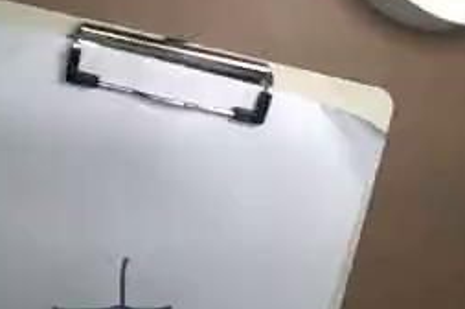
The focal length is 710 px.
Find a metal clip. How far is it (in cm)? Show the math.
Location: (168, 74)
Endpoints: (67, 50), (272, 96)
Apparent size = sqrt((272 - 67)**2 + (96 - 50)**2) = 210 px
True size ~ 9.6 cm
Distance from the camera = focal length * true size / apparent size = 710 * 9.6 / 210 = 32.5 cm
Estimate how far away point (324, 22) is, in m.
0.336
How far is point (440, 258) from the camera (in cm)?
36.4
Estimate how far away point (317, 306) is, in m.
0.358
